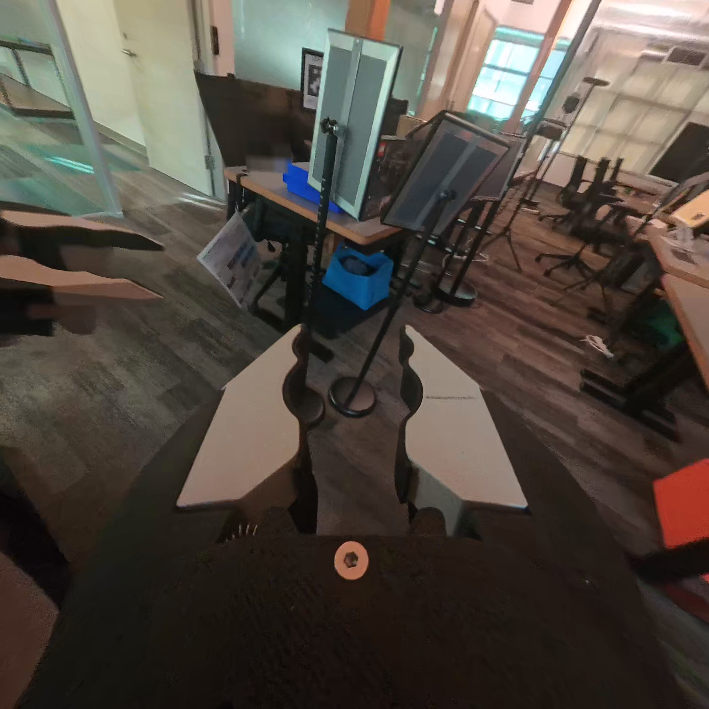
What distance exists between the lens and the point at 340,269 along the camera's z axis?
75.98 inches

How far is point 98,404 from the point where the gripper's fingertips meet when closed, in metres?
1.50

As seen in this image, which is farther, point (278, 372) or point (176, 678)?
point (278, 372)

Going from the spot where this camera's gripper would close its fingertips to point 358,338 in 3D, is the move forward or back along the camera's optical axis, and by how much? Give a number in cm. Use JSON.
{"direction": "forward", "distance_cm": 169.3}

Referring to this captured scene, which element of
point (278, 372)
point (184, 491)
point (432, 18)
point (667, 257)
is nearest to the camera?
point (184, 491)

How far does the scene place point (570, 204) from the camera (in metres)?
4.72

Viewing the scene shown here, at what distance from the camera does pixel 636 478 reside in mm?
1503

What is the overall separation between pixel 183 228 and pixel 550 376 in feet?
9.71

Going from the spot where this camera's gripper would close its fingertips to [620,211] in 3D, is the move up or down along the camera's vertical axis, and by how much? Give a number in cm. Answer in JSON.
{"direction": "up", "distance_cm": 147.5}

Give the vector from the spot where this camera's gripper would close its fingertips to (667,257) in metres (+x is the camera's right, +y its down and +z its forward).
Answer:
(1.740, -0.525, 1.498)

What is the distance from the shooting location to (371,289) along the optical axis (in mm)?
1953

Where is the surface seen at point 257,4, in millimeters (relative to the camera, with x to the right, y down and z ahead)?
(-781, -2829, 2405)

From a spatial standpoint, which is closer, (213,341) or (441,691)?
(441,691)

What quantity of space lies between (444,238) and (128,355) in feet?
9.68

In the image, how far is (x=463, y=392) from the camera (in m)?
0.09

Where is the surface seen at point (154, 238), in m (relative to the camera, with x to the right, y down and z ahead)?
(-1.487, -0.862, 2.208)

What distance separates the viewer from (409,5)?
3.72m

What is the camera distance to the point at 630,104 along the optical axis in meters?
4.84

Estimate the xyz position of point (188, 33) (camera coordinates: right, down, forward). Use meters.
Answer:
(-1.247, -2.410, 2.230)

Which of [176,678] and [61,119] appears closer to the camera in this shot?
[176,678]

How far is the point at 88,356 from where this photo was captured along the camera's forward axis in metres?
1.36

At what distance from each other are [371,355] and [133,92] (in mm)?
3811

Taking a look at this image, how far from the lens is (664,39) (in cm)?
435.0

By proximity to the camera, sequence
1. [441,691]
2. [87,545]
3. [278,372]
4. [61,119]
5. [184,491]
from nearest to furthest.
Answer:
[441,691] < [184,491] < [278,372] < [87,545] < [61,119]

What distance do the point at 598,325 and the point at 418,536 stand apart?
3.46m

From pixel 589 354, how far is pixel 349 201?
7.975 feet

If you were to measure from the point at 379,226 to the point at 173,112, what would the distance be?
9.353 ft
